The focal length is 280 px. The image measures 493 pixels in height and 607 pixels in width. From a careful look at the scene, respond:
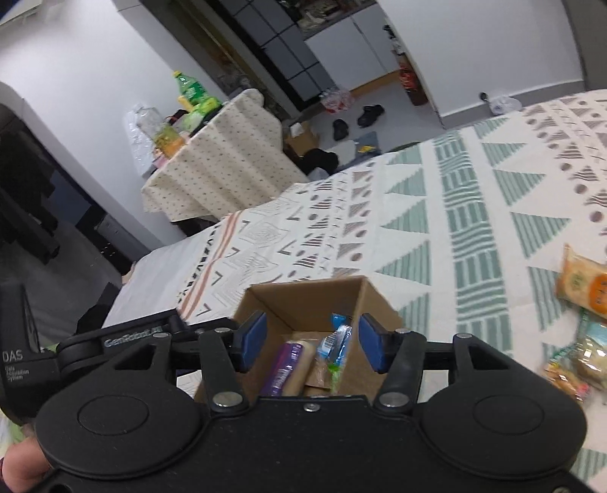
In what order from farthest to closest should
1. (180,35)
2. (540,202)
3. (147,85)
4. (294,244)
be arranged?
(180,35), (147,85), (294,244), (540,202)

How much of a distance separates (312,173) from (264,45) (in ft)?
7.529

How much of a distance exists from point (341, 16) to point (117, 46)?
5.867 feet

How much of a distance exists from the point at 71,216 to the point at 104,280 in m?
0.749

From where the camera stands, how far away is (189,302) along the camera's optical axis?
623 millimetres

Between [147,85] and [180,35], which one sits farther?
[180,35]

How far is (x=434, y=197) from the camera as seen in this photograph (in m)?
0.378

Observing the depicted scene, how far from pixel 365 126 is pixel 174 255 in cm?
148.3

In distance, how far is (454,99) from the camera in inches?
44.92

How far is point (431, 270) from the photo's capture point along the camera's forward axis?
30.8cm

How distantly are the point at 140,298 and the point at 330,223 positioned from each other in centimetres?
79.3

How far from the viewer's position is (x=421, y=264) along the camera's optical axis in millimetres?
322

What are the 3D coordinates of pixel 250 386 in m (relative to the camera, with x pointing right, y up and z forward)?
(-0.068, -0.156, 0.290)

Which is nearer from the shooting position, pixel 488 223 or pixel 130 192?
pixel 488 223

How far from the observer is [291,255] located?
0.509m

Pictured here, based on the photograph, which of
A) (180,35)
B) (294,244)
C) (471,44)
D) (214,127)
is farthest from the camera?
(180,35)

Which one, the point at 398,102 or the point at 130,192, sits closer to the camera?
the point at 130,192

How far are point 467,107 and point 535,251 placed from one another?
4.223 feet

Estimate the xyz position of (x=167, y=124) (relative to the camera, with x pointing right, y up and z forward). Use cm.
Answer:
(-46.4, 40.2, 76.6)

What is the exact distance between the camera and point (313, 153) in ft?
5.276

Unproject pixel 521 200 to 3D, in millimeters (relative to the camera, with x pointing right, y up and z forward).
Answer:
(259, 60, 274)

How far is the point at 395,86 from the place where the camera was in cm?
199.9

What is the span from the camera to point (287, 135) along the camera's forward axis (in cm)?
208.3
